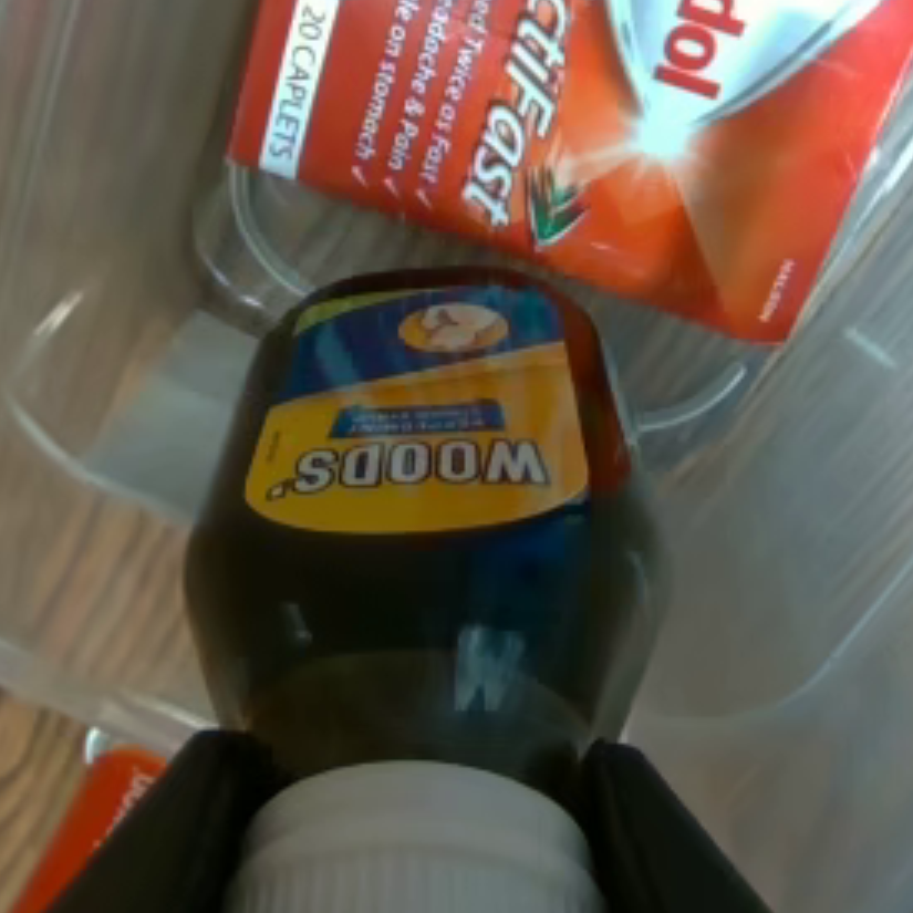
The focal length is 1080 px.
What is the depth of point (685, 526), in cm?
21.3
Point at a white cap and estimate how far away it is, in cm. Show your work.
Position in the image: (416, 891)
Edges: (234, 883), (592, 883)
Apparent size = 592 − 234 = 358 px
Actual size ≈ 2.5 cm
Depth = focal length × actual size / apparent size = 1080 × 2.5 / 358 = 7.5 cm
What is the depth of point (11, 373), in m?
0.22
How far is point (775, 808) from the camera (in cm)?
24.0
